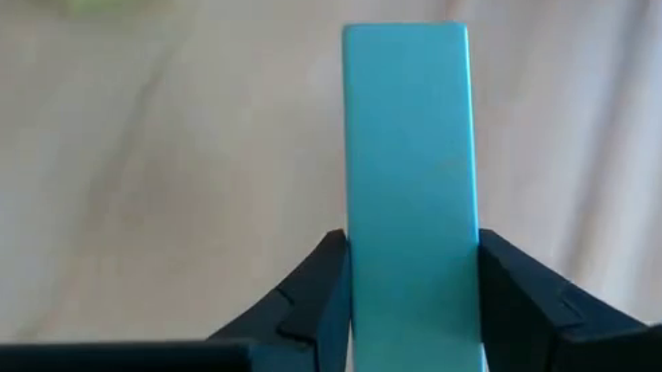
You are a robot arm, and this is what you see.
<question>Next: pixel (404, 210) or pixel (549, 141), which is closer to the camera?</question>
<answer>pixel (404, 210)</answer>
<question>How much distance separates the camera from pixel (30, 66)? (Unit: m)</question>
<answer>0.126</answer>
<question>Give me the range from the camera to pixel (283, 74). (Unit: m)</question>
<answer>0.147</answer>
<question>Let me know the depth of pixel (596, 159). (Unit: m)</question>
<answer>0.193</answer>
